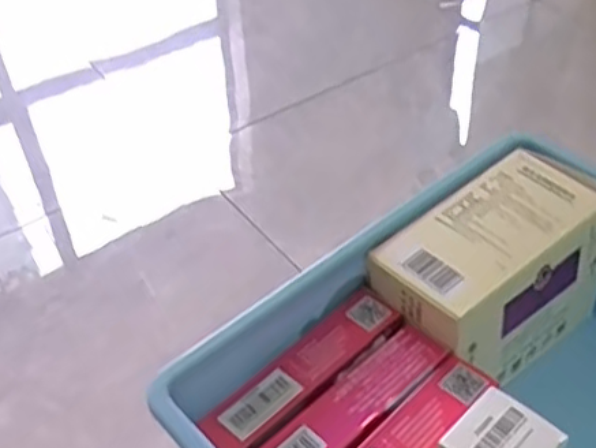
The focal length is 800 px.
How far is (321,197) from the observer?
1288 mm

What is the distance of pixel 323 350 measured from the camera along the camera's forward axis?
1.436 ft

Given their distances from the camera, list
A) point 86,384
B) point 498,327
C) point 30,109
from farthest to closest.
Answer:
point 30,109 > point 86,384 > point 498,327

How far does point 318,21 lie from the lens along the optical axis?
142.4 centimetres

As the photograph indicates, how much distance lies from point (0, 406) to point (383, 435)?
632 mm

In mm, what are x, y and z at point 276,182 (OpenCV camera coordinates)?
(-35, -67, 1295)

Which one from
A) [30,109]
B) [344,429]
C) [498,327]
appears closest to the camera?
[344,429]

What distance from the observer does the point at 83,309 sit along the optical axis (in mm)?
1060

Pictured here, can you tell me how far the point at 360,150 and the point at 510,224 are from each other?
2.817ft

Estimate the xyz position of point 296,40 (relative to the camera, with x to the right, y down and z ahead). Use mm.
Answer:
(-2, -317, 1386)

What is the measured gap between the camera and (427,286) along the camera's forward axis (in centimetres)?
43.8

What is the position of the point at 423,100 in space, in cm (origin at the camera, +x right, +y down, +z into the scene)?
(21.6, -21.3, 137.2)

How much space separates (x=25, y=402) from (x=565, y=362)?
0.628 metres

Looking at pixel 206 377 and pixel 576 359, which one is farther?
pixel 576 359

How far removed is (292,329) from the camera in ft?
1.458

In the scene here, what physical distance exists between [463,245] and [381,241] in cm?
4.7

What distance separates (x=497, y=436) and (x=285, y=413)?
0.106 m

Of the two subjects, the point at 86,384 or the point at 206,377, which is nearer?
the point at 206,377

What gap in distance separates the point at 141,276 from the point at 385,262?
67.5 centimetres

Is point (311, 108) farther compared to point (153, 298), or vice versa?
point (311, 108)

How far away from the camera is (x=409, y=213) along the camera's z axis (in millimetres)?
475

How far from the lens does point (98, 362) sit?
93.6 cm

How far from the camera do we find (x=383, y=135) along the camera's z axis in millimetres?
1329
